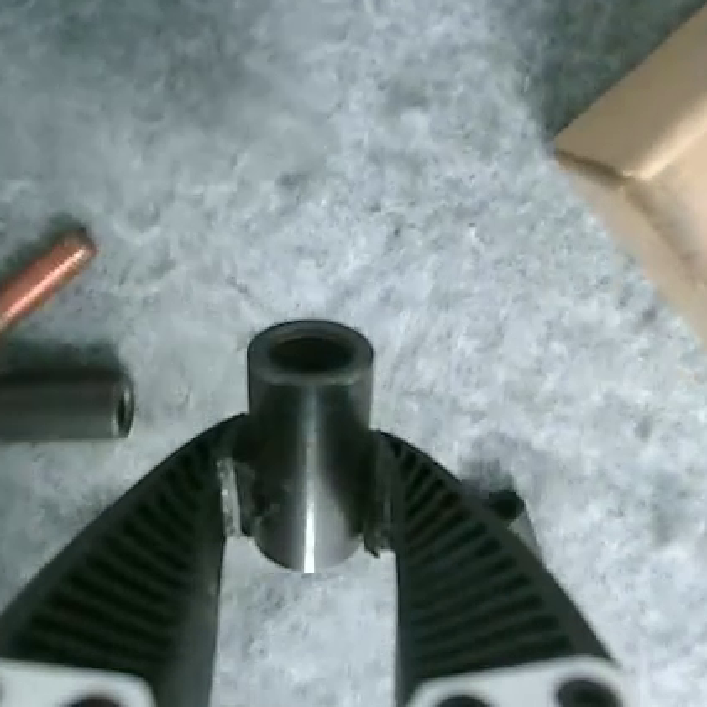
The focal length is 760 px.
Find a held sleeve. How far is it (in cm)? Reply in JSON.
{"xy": [313, 407], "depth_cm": 10.6}
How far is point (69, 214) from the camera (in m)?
0.188
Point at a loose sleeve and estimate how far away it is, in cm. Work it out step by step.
Location: (56, 402)
Endpoints: (55, 362), (59, 441)
Size in the image = √((59 − 55)² + (441 − 362)²) = 79 px
Physical size ≈ 2.1 cm
Depth = focal length × physical size ÷ size in the image = 760 × 2.1 ÷ 79 = 20.2 cm
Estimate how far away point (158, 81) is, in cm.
17.8
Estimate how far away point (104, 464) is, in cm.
20.8
